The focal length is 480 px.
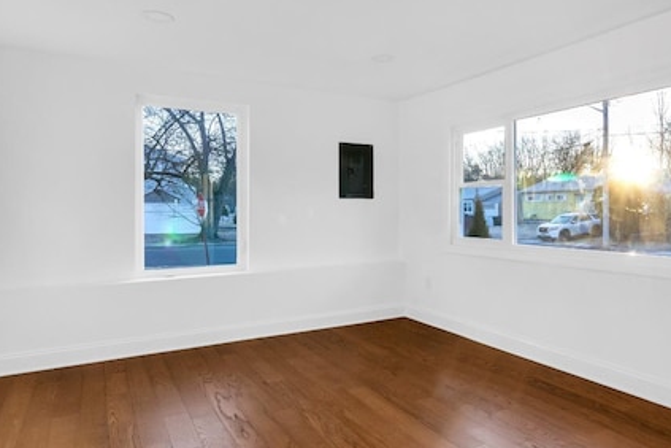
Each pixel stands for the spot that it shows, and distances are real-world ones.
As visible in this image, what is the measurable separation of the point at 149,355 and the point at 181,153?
5.85ft

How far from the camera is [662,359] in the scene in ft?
9.42

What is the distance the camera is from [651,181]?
2972mm

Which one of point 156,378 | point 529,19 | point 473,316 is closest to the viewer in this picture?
point 529,19

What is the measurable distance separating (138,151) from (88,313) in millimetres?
1405

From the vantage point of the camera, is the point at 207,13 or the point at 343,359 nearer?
the point at 207,13

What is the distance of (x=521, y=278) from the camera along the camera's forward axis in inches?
154

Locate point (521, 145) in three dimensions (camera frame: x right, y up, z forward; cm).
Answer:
(163, 69, 402)

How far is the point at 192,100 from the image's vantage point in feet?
14.9

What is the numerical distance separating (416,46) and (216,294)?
279cm

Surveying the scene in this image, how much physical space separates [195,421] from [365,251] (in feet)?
9.31

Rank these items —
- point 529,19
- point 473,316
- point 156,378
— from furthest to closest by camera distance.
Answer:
point 473,316 → point 156,378 → point 529,19

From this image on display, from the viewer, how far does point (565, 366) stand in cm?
349

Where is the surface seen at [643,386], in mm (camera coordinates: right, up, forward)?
(1999, -1053, 2969)

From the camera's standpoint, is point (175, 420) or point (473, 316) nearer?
point (175, 420)

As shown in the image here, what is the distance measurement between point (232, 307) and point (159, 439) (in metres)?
1.91

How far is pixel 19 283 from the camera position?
13.1 feet

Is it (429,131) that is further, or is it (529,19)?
(429,131)

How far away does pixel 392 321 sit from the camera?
5.22 metres

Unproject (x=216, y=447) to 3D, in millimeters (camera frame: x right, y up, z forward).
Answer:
(-604, -1153, 2627)

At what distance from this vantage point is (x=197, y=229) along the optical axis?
4.66 metres

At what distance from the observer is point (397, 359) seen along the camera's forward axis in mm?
3936

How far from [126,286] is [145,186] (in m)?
0.88
